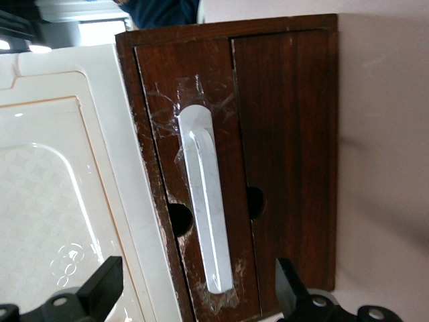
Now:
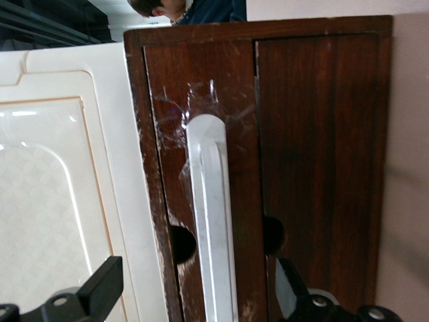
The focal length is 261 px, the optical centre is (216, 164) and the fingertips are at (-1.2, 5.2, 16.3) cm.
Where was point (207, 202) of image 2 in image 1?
[205, 179]
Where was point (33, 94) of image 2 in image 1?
[29, 97]
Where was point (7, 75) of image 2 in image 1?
[1, 79]
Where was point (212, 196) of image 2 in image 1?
[208, 173]
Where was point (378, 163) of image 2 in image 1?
[333, 135]
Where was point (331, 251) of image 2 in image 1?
[301, 210]
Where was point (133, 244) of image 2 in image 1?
[136, 225]
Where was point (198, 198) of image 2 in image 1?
[192, 177]
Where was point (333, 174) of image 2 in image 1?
[299, 146]
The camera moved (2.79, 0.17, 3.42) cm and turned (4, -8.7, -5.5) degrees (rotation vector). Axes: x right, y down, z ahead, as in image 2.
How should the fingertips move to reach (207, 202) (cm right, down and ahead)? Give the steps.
Same point in image 1: (205, 179)
Lens distortion: small
Without the rotation = (205, 179) rotated by (-4, 8.7, 5.5) degrees = (242, 198)
Disparity in x = 242 − 207 = 35 px
Pixels from centre = 242 − 216 = 26 px
Depth = (focal length × move right − pixels from centre × move ahead) ÷ disparity = (261 × 2.79 − 26 × 3.42) ÷ 35 = (728.19 − 88.92) ÷ 35 = 639.27 ÷ 35 = 18.3 cm
Right of the camera = (x − centre x) × depth ÷ focal length = (207 − 216) × 18.3 ÷ 261 = -0.6 cm
Down from the camera = (y − centre y) × depth ÷ focal length = (202 − 164) × 18.3 ÷ 261 = 2.7 cm
Offset = (right, down, depth) − fingertips = (-0.6, 2.7, 18.3) − (-1.2, 5.2, 16.3) = (0.6, -2.5, 2.0) cm
Between the fingers? no
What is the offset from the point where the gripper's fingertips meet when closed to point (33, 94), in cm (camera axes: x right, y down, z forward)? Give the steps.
Same point in image 1: (29, 97)
Lens distortion: small
Without the rotation = (29, 97) rotated by (-4, 8.7, 5.5) degrees = (91, 107)
Disparity in x = 91 − 33 = 58 px
Pixels from centre = 91 − 216 = -125 px
Depth = (focal length × move right − pixels from centre × move ahead) ÷ disparity = (261 × 2.79 − (-125) × 3.42) ÷ 58 = (728.19 − (-427.5)) ÷ 58 = 1155.69 ÷ 58 = 19.9 cm
Right of the camera ≈ -14.1 cm
Down from the camera ≈ -5.4 cm
Offset = (right, down, depth) − fingertips = (-14.1, -5.4, 19.9) − (-1.2, 5.2, 16.3) = (-12.9, -10.6, 3.6) cm
Between the fingers? no
